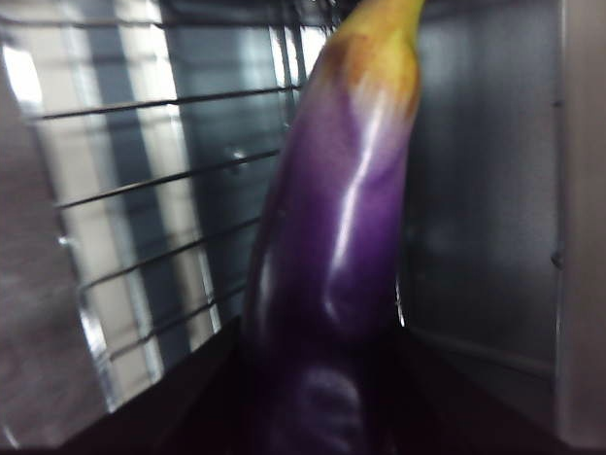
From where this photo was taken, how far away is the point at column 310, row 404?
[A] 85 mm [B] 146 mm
A
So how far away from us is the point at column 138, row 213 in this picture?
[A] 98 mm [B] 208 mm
B
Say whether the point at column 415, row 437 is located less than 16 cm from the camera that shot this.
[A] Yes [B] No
A
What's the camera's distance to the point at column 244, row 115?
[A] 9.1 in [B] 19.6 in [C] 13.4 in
A
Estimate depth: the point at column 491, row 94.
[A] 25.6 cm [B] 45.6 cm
A
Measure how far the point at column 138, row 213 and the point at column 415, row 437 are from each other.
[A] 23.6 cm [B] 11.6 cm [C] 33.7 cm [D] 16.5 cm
D
